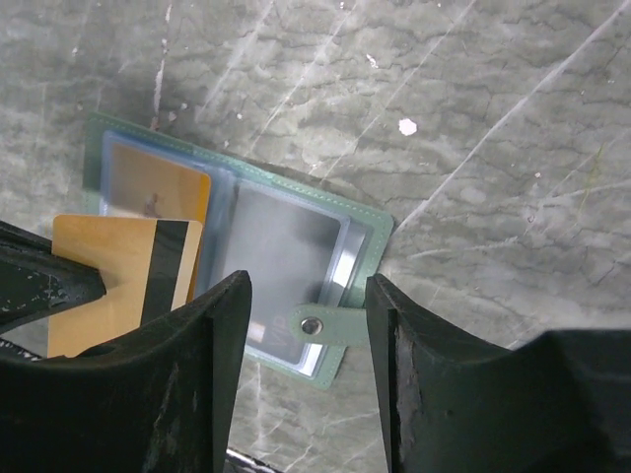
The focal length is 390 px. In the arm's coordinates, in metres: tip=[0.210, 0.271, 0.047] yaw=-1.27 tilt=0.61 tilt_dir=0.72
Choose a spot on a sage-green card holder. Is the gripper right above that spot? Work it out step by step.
Sage-green card holder: at (308, 243)
Going straight down, the gripper lands at: (338, 243)
Gap right in the image ~ -0.015 m
Gap up in the image ~ -0.002 m
Image right, in the arm's axes = (cos(yaw), sin(yaw)) = (cos(-1.27), sin(-1.27)) = (0.296, -0.955)
Image up, in the arm's axes = (-sin(yaw), cos(yaw)) = (0.955, 0.296)
Move = gap right * image right + gap up * image up = -0.015 * (0.296, -0.955) + (-0.002) * (0.955, 0.296) = (-0.006, 0.014) m
New position = tip + move = (0.210, 0.271) + (-0.006, 0.014) = (0.204, 0.285) m
Length of the move = sqrt((-0.006)**2 + 0.014**2) = 0.015 m
Lined up (within 0.02 m)? 0.015 < 0.02, so yes
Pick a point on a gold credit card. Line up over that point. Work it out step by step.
Gold credit card: at (145, 256)
Going straight down, the gripper lands at: (338, 243)
Gap right in the image ~ -0.071 m
Gap up in the image ~ 0.003 m
Image right, in the arm's axes = (cos(yaw), sin(yaw)) = (cos(-1.27), sin(-1.27)) = (0.296, -0.955)
Image up, in the arm's axes = (-sin(yaw), cos(yaw)) = (0.955, 0.296)
Move = gap right * image right + gap up * image up = -0.071 * (0.296, -0.955) + 0.003 * (0.955, 0.296) = (-0.018, 0.069) m
New position = tip + move = (0.210, 0.271) + (-0.018, 0.069) = (0.192, 0.340) m
Length of the move = sqrt((-0.018)**2 + 0.069**2) = 0.071 m
Lined up before the move (within 0.02 m)? 0.071 >= 0.02, so no
